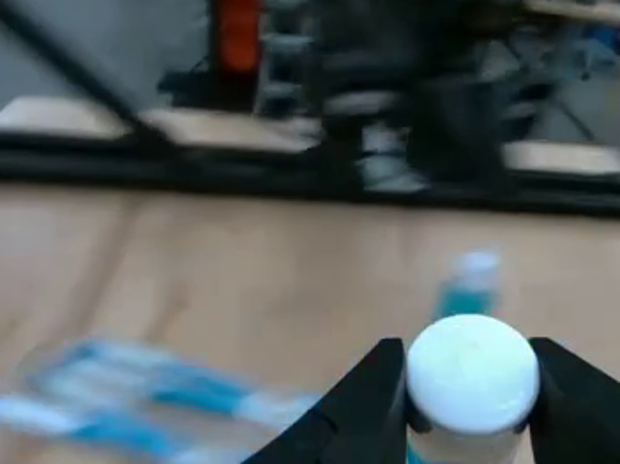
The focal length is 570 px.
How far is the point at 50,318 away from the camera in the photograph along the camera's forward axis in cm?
42.4

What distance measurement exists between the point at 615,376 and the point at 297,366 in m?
0.239

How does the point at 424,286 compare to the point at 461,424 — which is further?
the point at 424,286

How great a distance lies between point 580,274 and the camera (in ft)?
1.621

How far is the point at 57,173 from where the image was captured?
0.560 m

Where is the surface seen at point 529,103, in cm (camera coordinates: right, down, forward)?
(15.9, -9.4, 39.7)

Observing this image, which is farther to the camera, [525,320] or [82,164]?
[82,164]

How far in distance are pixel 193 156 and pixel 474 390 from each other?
0.499 metres

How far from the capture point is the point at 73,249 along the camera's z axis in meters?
0.491

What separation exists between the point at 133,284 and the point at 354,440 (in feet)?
1.365

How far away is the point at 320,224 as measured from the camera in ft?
1.768

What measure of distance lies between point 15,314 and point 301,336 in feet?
0.640

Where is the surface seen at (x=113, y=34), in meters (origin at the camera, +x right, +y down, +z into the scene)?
(-0.962, -0.992, 3.124)

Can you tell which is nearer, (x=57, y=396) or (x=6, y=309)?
(x=57, y=396)

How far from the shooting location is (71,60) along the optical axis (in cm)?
51.1

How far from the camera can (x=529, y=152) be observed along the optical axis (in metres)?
0.672

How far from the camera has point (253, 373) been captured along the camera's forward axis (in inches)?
15.30

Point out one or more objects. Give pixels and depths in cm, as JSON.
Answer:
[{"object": "small blue bottle", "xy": [463, 406], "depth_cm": 9.1}]
